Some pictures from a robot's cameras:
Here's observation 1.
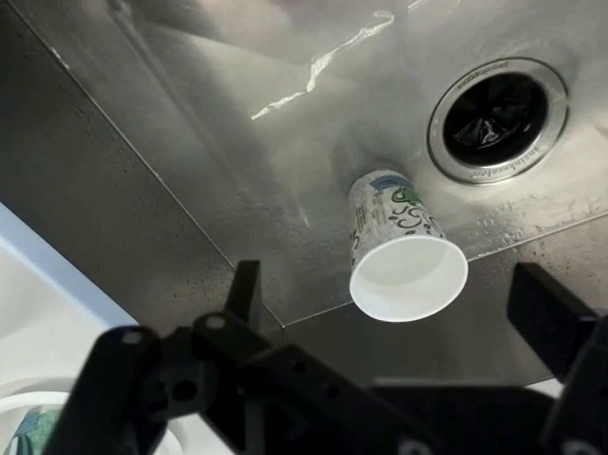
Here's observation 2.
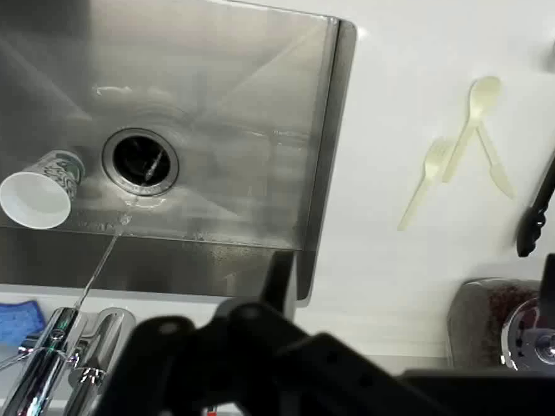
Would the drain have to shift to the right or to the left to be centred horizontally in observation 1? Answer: Left.
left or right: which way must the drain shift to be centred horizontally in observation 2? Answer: Right.
